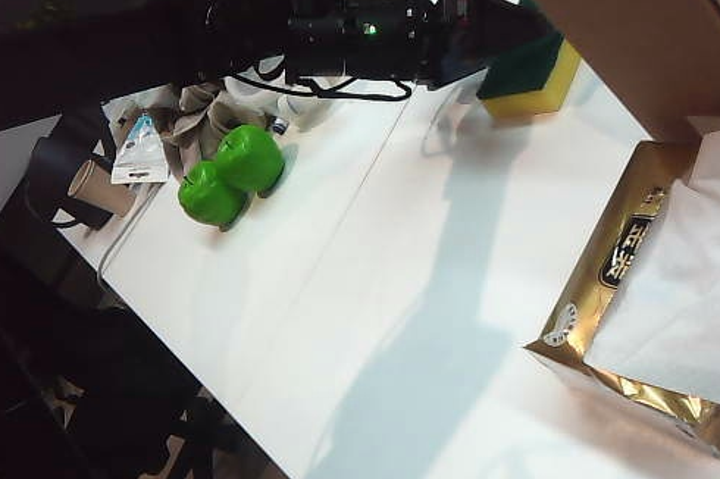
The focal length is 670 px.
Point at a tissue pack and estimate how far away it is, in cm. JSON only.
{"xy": [703, 422], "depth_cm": 29.2}
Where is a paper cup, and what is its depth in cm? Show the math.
Pixel: (93, 187)
Edges: (75, 175), (132, 204)
Span in the image = sqrt((132 - 75)^2 + (204 - 175)^2) = 64 px
Real span: about 11.7 cm
Depth = focal length * real span / span in the image = 670 * 11.7 / 64 = 122.5 cm
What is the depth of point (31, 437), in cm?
43.9
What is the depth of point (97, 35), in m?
0.421
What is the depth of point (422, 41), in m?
0.510
